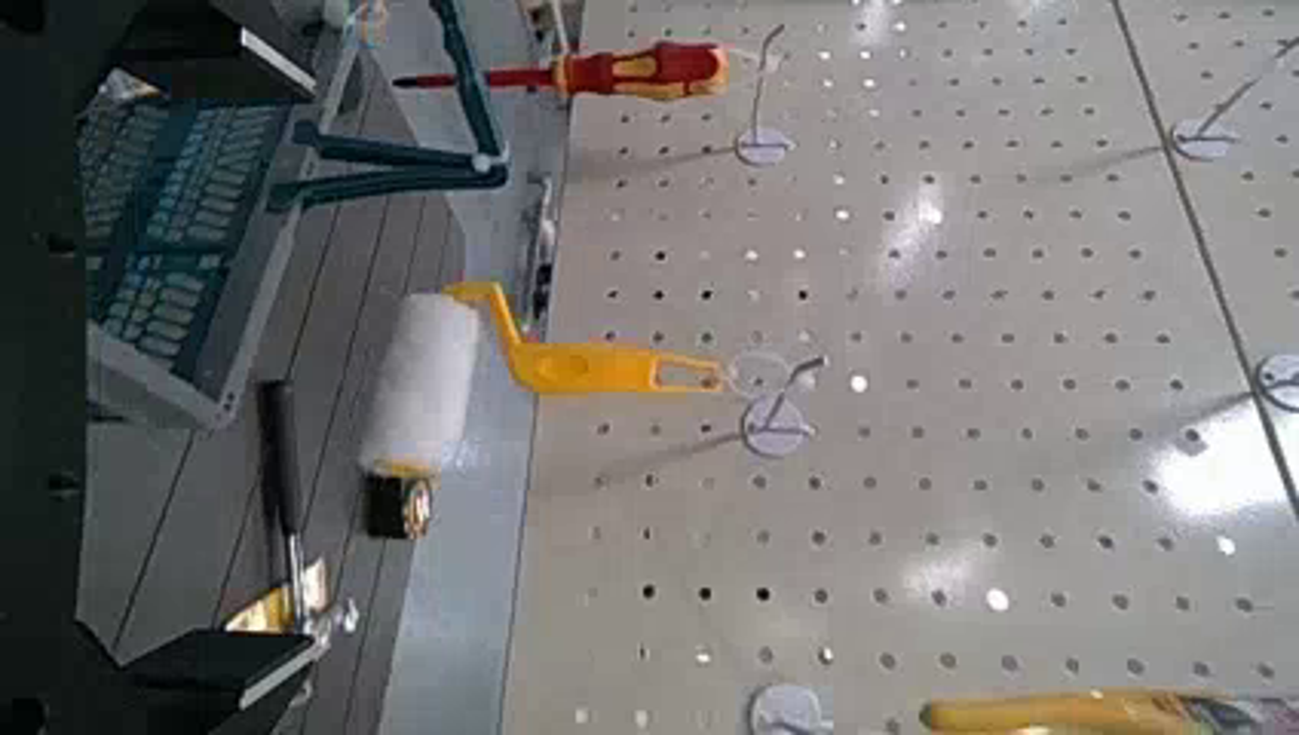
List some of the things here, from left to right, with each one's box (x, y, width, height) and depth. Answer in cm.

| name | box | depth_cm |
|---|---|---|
| yellow paint roller | [358, 282, 365, 257] | 28.7 |
| red yellow screwdriver | [392, 43, 337, 58] | 37.9 |
| yellow tool handle | [444, 282, 276, 113] | 29.7 |
| white pegboard hook | [735, 24, 58, 141] | 44.7 |
| white pegboard hook | [741, 355, 86, 104] | 36.4 |
| white pegboard hook | [1170, 37, 129, 122] | 42.6 |

